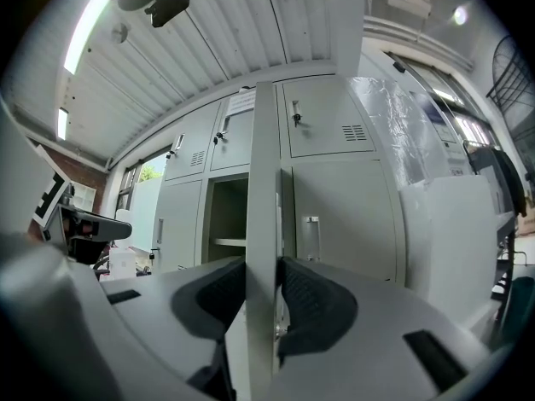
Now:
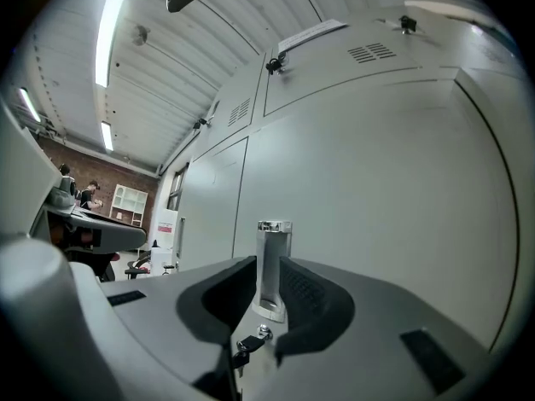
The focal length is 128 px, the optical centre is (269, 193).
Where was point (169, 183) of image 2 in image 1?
[119, 180]
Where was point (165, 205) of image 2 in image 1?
[114, 203]
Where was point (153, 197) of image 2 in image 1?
[101, 194]
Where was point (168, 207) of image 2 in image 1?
[118, 206]
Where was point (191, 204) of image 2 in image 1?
[167, 211]
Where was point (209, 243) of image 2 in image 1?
[182, 231]
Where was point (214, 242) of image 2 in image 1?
[185, 230]
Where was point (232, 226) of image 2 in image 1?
[195, 222]
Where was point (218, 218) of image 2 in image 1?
[187, 219]
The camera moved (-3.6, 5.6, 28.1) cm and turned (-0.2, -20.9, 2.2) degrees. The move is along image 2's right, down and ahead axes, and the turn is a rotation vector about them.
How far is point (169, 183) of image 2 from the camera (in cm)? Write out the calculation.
Match in image 1: (119, 180)
Lens distortion: too large to triangulate
Depth by eye ≈ 298.7 cm
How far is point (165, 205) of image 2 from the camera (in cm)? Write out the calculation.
Match in image 1: (114, 203)
Lens distortion: too large to triangulate
Depth by eye ≈ 284.8 cm
